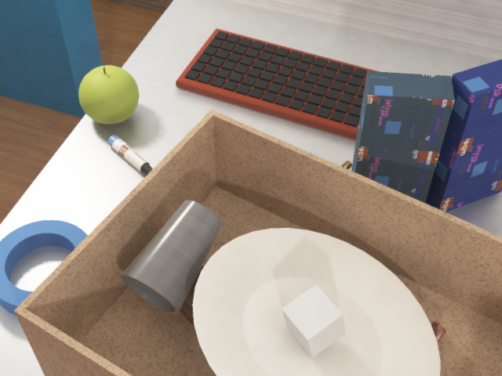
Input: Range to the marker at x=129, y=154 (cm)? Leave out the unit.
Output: 88
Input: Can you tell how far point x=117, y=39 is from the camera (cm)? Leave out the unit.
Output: 241
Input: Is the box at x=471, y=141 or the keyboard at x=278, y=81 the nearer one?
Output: box
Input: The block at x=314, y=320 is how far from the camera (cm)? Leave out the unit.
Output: 62
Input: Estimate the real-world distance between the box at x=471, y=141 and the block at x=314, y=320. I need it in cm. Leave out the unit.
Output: 27
